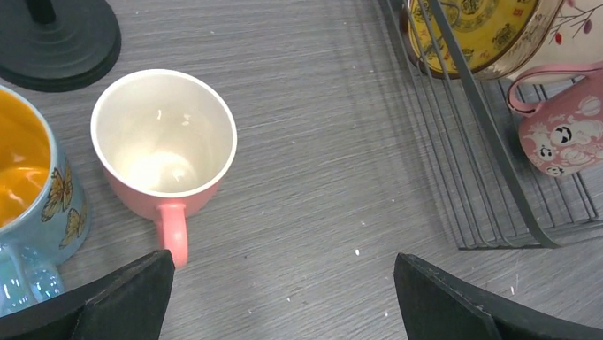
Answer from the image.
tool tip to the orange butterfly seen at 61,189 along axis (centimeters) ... 5.7
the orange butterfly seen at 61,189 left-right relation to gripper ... left
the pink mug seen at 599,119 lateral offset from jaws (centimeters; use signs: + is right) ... 29.7
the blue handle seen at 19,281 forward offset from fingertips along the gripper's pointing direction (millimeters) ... 11
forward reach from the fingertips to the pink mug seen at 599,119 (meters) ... 0.214
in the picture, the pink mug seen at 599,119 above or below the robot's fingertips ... above
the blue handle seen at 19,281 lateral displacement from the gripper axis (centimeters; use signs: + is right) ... -12.7
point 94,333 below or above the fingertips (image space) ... below
